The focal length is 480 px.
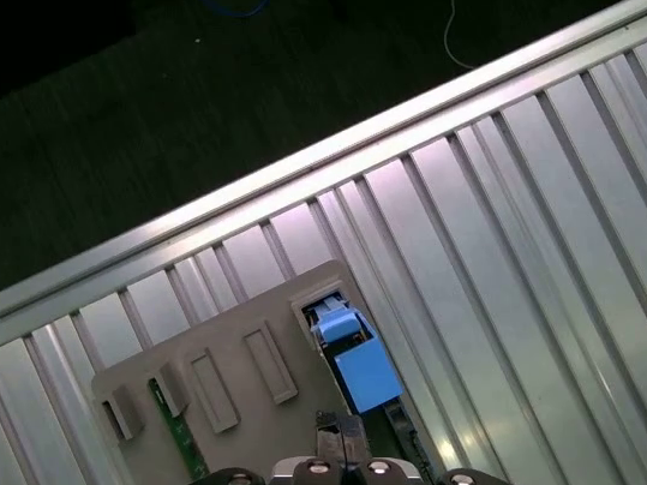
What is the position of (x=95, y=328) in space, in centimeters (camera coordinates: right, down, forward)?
(-17.1, 6.5, 35.1)

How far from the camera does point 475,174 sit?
37.0 cm

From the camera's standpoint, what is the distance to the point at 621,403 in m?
0.370

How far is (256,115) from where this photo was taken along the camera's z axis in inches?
46.50

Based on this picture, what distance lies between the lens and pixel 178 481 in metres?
0.344

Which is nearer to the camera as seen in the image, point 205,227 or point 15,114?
point 205,227

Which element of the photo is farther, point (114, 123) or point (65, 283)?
point (114, 123)

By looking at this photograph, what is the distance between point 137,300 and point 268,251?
10.5cm

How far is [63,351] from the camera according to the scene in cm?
35.0

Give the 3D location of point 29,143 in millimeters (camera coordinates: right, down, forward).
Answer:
(-737, -248, 1153)

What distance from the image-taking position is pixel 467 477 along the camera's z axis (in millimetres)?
108

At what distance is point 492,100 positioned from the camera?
0.373 meters

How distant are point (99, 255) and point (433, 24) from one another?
3.707ft

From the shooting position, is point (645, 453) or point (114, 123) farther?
point (114, 123)

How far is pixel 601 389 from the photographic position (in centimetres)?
37.0

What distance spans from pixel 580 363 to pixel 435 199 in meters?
0.167

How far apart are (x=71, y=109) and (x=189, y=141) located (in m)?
0.309
